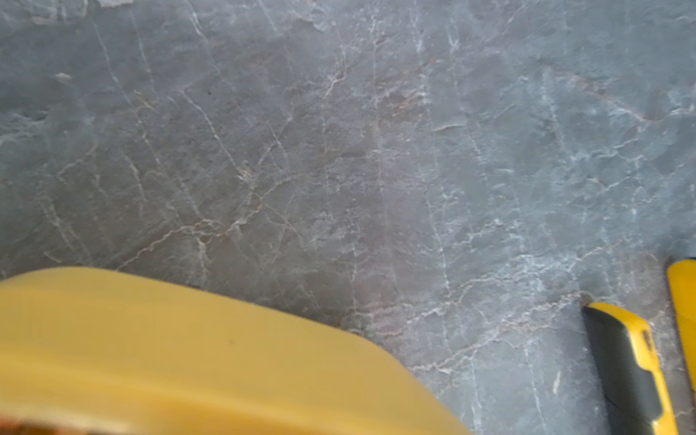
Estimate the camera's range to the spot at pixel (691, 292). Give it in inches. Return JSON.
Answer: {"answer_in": 5.7}
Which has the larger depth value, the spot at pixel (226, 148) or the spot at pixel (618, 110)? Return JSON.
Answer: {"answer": "spot at pixel (618, 110)"}
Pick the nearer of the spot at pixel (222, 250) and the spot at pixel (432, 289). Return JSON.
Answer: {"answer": "spot at pixel (222, 250)"}
